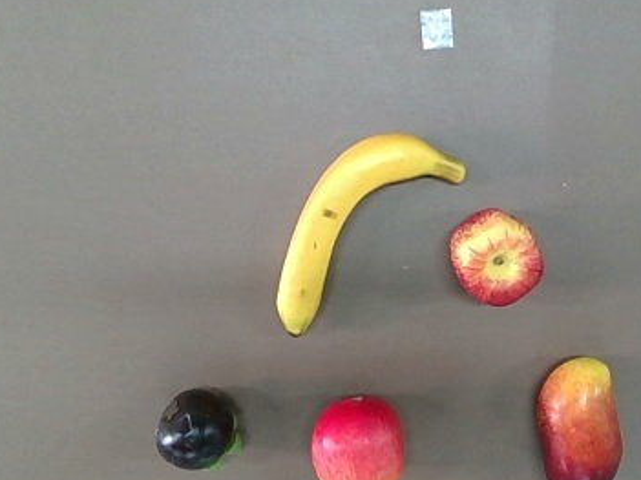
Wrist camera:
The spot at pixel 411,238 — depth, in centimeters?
58cm
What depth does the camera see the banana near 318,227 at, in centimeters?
54cm
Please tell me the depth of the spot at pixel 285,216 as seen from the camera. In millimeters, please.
581mm
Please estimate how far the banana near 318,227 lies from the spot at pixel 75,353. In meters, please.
0.24m
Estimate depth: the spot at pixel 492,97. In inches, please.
22in
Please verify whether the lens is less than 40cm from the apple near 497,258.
no
